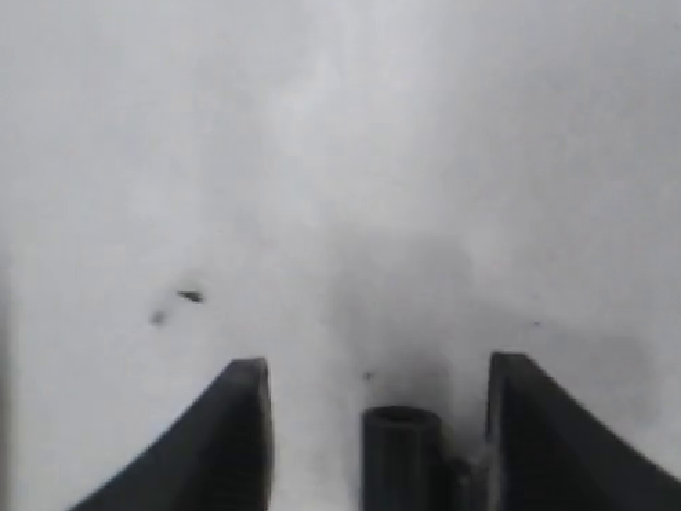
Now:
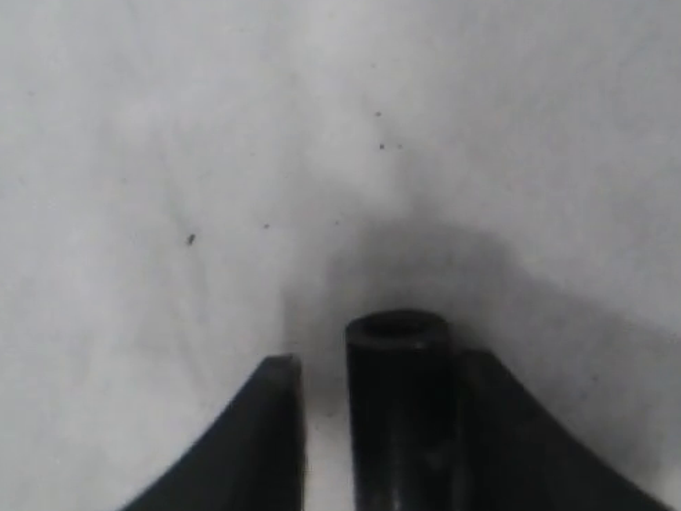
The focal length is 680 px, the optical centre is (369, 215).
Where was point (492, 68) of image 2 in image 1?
[589, 276]
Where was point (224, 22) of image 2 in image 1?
[378, 214]
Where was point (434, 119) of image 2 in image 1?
[540, 310]
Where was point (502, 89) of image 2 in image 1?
[596, 293]
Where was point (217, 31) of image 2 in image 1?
[371, 219]
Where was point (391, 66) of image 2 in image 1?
[509, 265]
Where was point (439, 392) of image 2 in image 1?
on the gripper
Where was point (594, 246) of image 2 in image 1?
[663, 430]
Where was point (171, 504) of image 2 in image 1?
on the gripper
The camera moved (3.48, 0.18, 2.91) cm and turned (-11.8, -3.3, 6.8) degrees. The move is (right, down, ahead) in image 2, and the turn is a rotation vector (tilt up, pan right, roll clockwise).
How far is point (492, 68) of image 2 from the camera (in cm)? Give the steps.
Match in image 1: (589, 276)
Lens distortion: small
Without the rotation = (589, 276) rotated by (11.8, 3.3, -6.8) degrees = (632, 106)
Disparity in x = 632 − 492 = 140 px
Pixels from centre = 632 − 369 = 263 px
Depth = (focal length × move right − pixels from centre × move ahead) ÷ disparity = (680 × 3.48 − 263 × 2.91) ÷ 140 = (2366.4 − 765.33) ÷ 140 = 1601.07 ÷ 140 = 11.4 cm
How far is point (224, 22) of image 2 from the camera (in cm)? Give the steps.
Match in image 1: (378, 214)
Lens distortion: small
Without the rotation = (378, 214) rotated by (11.8, 3.3, -6.8) degrees = (409, 69)
Disparity in x = 409 − 224 = 185 px
Pixels from centre = 409 − 369 = 40 px
Depth = (focal length × move right − pixels from centre × move ahead) ÷ disparity = (680 × 3.48 − 40 × 2.91) ÷ 185 = (2366.4 − 116.4) ÷ 185 = 2250 ÷ 185 = 12.2 cm
